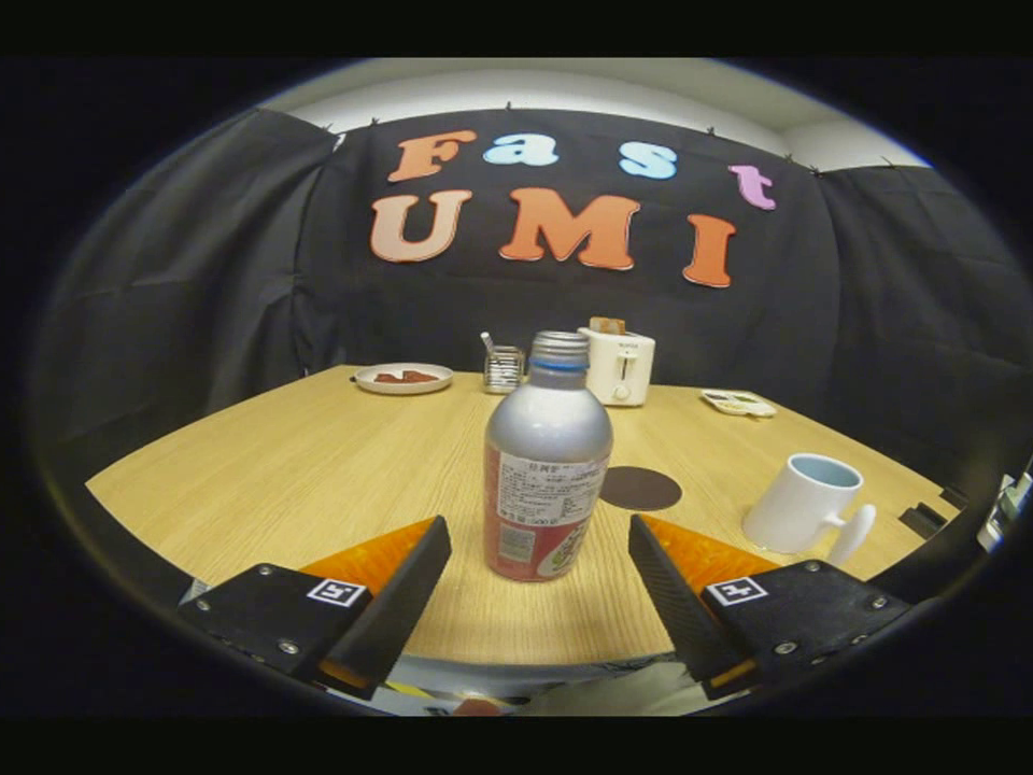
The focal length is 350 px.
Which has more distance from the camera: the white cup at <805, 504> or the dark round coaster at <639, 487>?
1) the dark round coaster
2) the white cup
1) the dark round coaster
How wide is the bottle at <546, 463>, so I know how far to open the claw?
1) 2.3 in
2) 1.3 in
1) 2.3 in
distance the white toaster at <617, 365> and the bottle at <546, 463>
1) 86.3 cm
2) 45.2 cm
2) 45.2 cm
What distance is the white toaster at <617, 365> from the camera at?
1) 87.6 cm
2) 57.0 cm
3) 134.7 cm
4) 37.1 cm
2) 57.0 cm
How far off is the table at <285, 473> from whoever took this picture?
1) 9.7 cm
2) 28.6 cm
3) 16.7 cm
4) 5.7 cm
2) 28.6 cm
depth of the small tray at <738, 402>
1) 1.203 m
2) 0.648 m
2) 0.648 m
